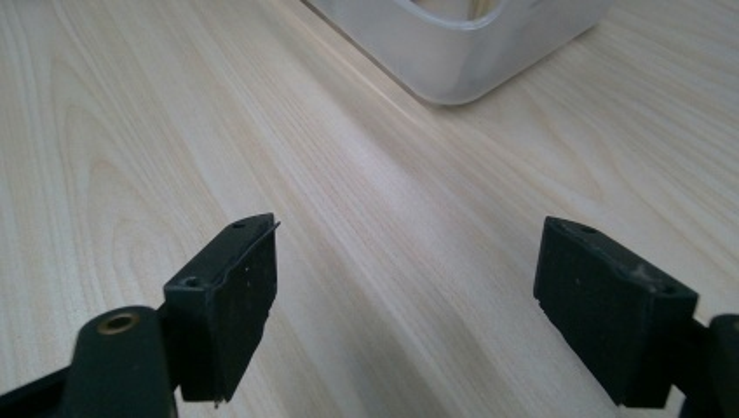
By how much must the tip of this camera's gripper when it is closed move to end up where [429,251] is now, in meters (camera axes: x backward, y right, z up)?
(-0.035, 0.015, -0.010)

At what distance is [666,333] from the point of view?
0.06m

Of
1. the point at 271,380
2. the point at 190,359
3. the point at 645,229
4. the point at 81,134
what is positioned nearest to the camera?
the point at 190,359

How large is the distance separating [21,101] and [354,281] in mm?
197

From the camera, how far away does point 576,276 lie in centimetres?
8.1

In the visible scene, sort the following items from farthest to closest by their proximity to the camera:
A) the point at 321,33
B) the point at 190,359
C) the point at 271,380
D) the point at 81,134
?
the point at 321,33
the point at 81,134
the point at 271,380
the point at 190,359

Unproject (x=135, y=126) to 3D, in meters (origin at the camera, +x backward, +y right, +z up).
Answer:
(-0.182, -0.113, 0.040)

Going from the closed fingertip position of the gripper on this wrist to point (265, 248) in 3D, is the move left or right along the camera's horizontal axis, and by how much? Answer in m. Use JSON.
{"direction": "left", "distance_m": 0.033}

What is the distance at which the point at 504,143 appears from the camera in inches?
6.83

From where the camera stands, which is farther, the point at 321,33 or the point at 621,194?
the point at 321,33

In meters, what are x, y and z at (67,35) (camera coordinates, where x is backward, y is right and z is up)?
(-0.218, -0.175, 0.101)

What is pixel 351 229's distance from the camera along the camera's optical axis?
6.03 inches

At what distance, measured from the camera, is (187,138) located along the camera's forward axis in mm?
178

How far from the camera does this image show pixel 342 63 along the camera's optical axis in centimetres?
20.1

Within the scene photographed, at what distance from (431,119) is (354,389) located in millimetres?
122

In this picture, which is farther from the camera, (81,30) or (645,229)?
(81,30)

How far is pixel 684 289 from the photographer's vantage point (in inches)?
2.53

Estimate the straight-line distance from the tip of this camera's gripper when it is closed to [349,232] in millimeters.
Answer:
44

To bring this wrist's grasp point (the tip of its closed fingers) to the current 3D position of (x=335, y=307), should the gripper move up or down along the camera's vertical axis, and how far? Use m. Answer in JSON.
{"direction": "down", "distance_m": 0.029}

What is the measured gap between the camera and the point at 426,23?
13.9cm

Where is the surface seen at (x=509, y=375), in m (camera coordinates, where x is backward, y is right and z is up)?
(-0.125, 0.047, -0.055)

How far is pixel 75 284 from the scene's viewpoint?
5.64 inches

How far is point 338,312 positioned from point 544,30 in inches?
5.88

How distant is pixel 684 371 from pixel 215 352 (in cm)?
7.9

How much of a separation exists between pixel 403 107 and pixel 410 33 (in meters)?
0.04

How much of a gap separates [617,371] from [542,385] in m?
0.06
